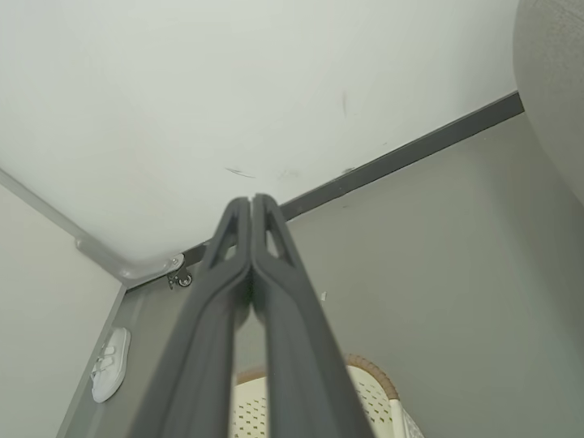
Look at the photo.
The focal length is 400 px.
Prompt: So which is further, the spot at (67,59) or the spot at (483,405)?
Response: the spot at (67,59)

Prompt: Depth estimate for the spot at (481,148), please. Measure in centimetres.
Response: 70.6 cm

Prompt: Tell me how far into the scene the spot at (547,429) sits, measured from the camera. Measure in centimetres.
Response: 43.7 cm

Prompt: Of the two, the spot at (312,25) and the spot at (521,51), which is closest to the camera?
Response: the spot at (521,51)

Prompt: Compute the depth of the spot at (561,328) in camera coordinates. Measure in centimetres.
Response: 48.5 cm

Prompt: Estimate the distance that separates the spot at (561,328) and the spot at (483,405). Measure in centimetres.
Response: 11.9 cm

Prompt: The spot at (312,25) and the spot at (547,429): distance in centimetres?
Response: 55.7 cm

